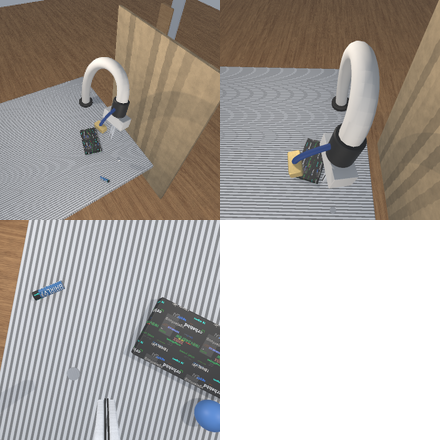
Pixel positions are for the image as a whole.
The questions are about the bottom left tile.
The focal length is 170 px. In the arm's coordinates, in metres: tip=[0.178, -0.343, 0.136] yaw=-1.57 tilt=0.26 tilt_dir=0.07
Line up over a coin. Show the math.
Coin: pixel (73, 374)
Where the gripper would land: (107, 362)
Offset right in the image ≈ -0.056 m
Offset up in the image ≈ -0.018 m
Image right, in the arm's axes = (cos(yaw), sin(yaw)) = (cos(-1.57), sin(-1.57)) = (0.001, -1.000)
Image up, in the arm's axes = (-sin(yaw), cos(yaw)) = (1.000, 0.001)
Move = offset right · image right + offset up · image up = -0.056 · (0.001, -1.000) + (-0.018) · (1.000, 0.001) = (-0.018, 0.056) m
Goal = tip + move = (0.178, -0.343) + (-0.018, 0.056) = (0.160, -0.287) m
Distance to move = √((-0.018)² + 0.056²) = 0.059 m
Lined up before moving (within 0.02 m)? 0.059 ≥ 0.02, so no
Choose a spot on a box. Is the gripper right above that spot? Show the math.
Box: pixel (195, 349)
Where the gripper would land: (107, 362)
Offset right in the image ≈ 0.129 m
Offset up in the image ≈ 0.023 m
Image right, in the arm's axes = (cos(yaw), sin(yaw)) = (cos(-1.57), sin(-1.57)) = (0.001, -1.000)
Image up, in the arm's axes = (-sin(yaw), cos(yaw)) = (1.000, 0.001)
Move = offset right · image right + offset up · image up = 0.129 · (0.001, -1.000) + 0.023 · (1.000, 0.001) = (0.023, -0.129) m
Goal = tip + move = (0.178, -0.343) + (0.023, -0.129) = (0.201, -0.472) m
Distance to move = √(0.023² + (-0.129)²) = 0.131 m
Lined up (within 0.02 m)? 0.131 ≥ 0.02, so no
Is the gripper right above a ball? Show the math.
Ball: pixel (211, 415)
Where the gripper would land: (107, 362)
Offset right in the image ≈ 0.142 m
Offset up in the image ≈ -0.065 m
Image right, in the arm's axes = (cos(yaw), sin(yaw)) = (cos(-1.57), sin(-1.57)) = (0.001, -1.000)
Image up, in the arm's axes = (-sin(yaw), cos(yaw)) = (1.000, 0.001)
Move = offset right · image right + offset up · image up = 0.142 · (0.001, -1.000) + (-0.065) · (1.000, 0.001) = (-0.065, -0.142) m
Goal = tip + move = (0.178, -0.343) + (-0.065, -0.142) = (0.113, -0.485) m
Distance to move = √((-0.065)² + (-0.142)²) = 0.156 m
Lined up (within 0.02 m)? 0.156 ≥ 0.02, so no
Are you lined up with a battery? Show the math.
Battery: pixel (48, 290)
Where the gripper would land: (107, 362)
Offset right in the image ≈ -0.089 m
Offset up in the image ≈ 0.116 m
Image right, in the arm's axes = (cos(yaw), sin(yaw)) = (cos(-1.57), sin(-1.57)) = (0.001, -1.000)
Image up, in the arm's axes = (-sin(yaw), cos(yaw)) = (1.000, 0.001)
Move = offset right · image right + offset up · image up = -0.089 · (0.001, -1.000) + 0.116 · (1.000, 0.001) = (0.116, 0.089) m
Goal = tip + move = (0.178, -0.343) + (0.116, 0.089) = (0.294, -0.254) m
Distance to move = √(0.116² + 0.089²) = 0.146 m
Lined up (within 0.02 m)? 0.146 ≥ 0.02, so no
